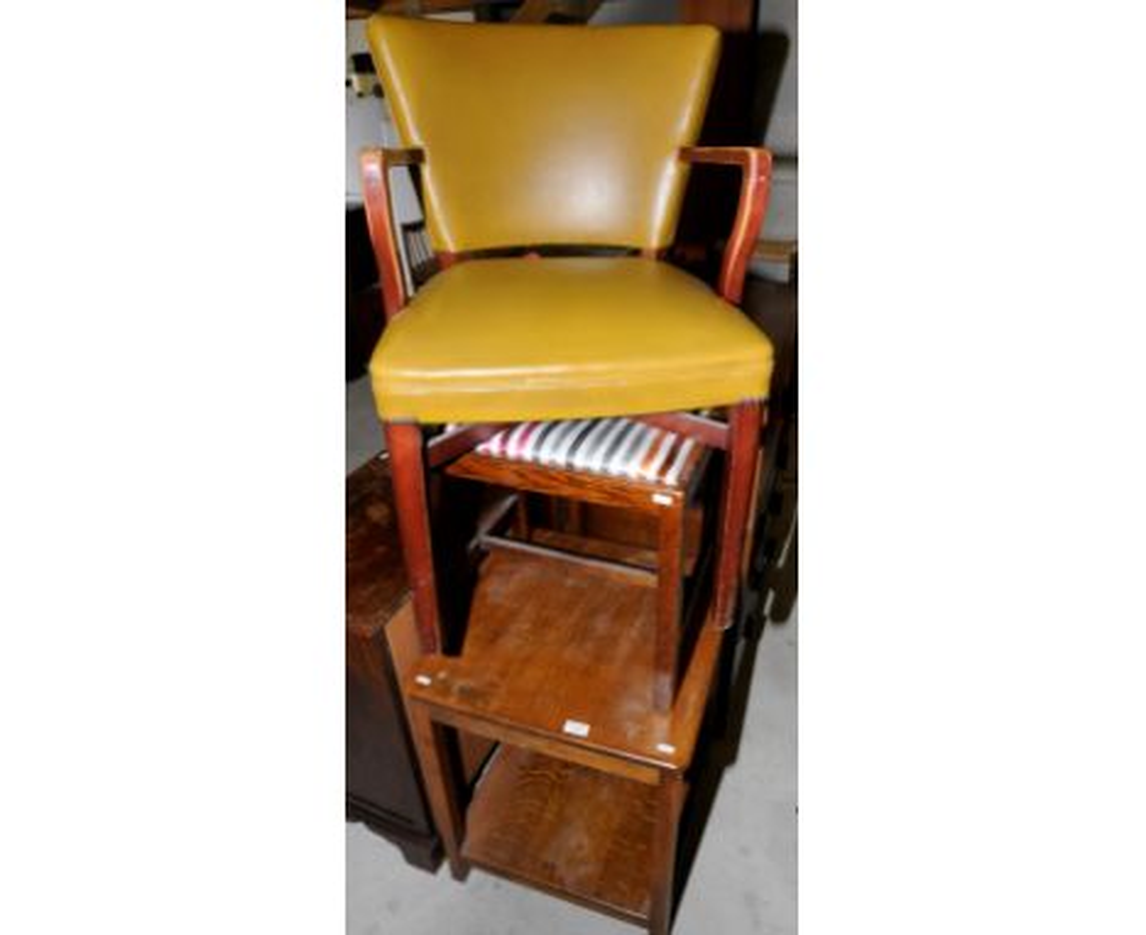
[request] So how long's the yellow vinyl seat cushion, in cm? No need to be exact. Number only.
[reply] 48
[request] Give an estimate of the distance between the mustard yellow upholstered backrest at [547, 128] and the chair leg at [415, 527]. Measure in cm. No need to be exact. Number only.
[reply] 70
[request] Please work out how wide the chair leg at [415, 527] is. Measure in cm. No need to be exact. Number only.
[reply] 4
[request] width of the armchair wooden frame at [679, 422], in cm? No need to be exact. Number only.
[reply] 50
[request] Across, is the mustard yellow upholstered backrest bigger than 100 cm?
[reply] no
